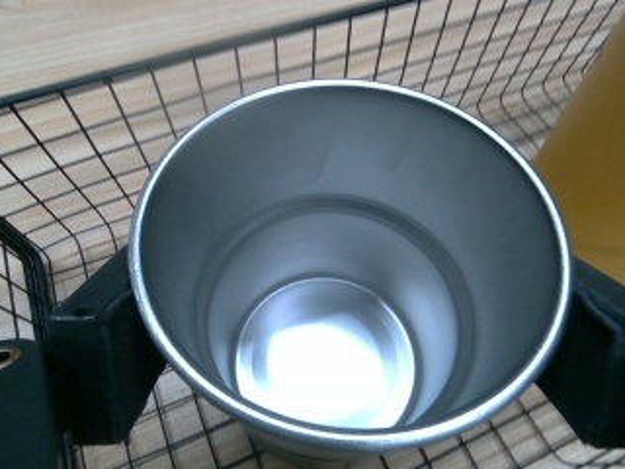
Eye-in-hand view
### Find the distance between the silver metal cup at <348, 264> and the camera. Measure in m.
0.120m

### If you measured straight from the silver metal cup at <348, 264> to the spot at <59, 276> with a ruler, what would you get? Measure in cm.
12.0cm

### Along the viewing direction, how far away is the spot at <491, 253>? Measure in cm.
8.7cm

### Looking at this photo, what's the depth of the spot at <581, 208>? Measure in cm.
14.1cm

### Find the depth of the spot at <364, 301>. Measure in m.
0.123m

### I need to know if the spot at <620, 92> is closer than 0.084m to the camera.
No

